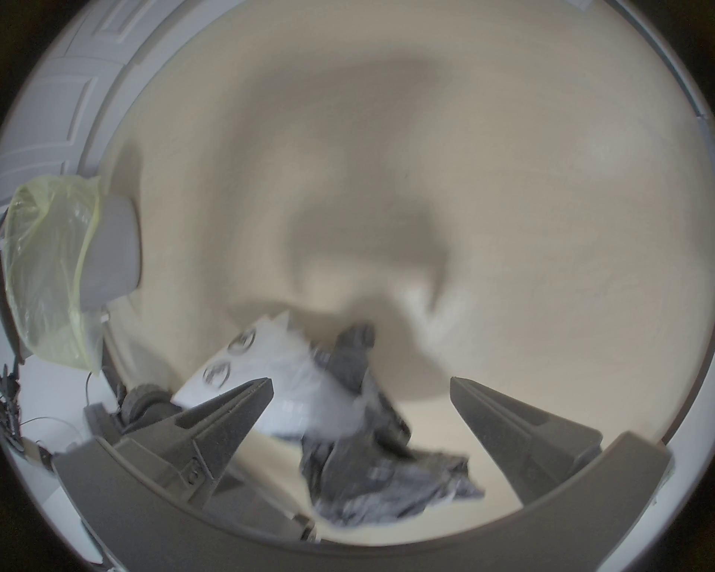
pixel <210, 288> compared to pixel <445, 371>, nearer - pixel <445, 371>
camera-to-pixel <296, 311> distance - 15.3 cm
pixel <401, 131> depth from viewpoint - 10.5 cm
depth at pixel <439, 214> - 11.5 cm
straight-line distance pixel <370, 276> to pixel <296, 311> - 6.7 cm
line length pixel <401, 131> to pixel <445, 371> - 18.0 cm
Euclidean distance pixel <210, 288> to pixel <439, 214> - 21.6 cm
